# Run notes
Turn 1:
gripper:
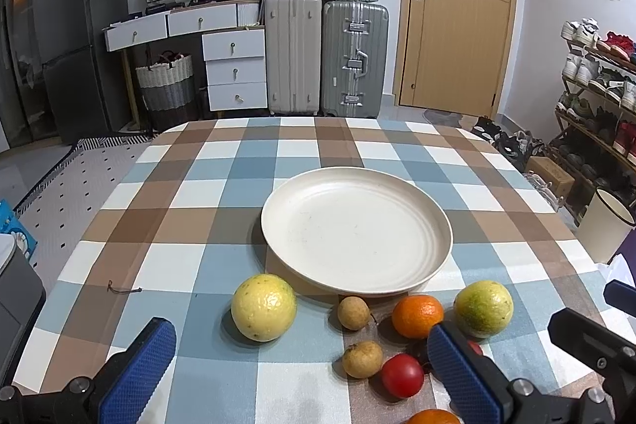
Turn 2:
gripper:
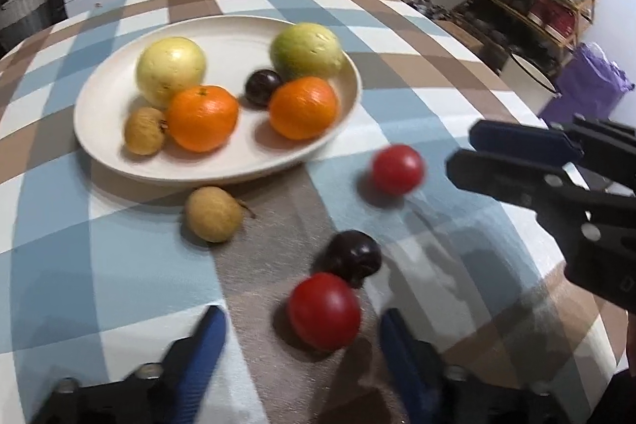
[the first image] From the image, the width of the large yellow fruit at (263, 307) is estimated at fifty millimetres.
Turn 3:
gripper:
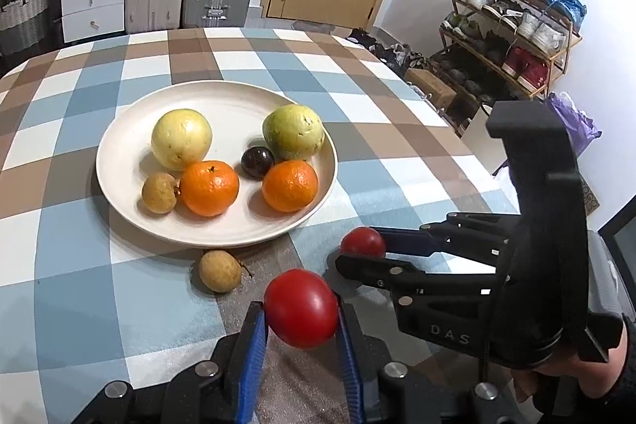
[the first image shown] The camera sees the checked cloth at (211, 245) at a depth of three hundred eleven millimetres.
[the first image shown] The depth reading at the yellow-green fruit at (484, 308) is one hundred ninety-nine millimetres.
